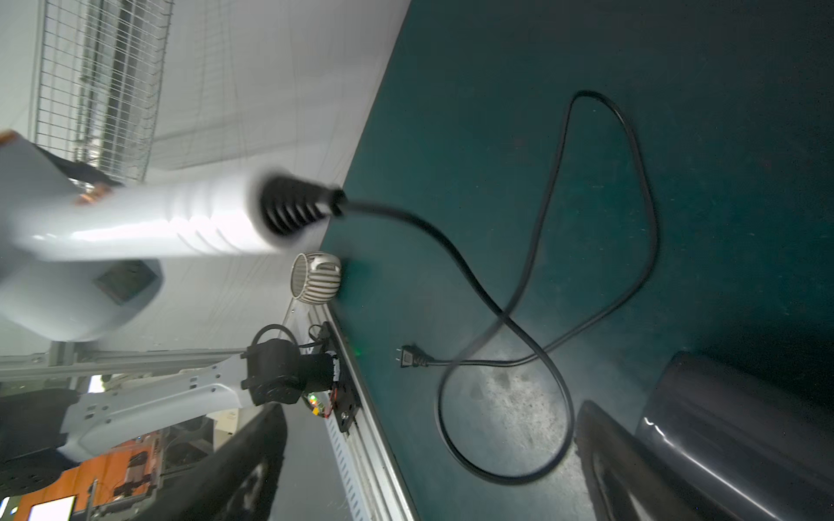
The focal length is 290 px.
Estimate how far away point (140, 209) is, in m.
0.127
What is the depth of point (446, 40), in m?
0.491
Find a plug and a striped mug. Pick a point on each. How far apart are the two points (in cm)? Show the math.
Plug: at (412, 357), depth ≈ 41.0 cm
Striped mug: at (317, 266), depth ≈ 56.7 cm
Offset across the image ≈ 22.3 cm
Depth offset = 56.7 − 41.0 = 15.7 cm
Straight-line distance = √(offset across the image² + depth offset²) = √(22.3² + 15.7²) = 27.3 cm
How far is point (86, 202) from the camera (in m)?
0.140
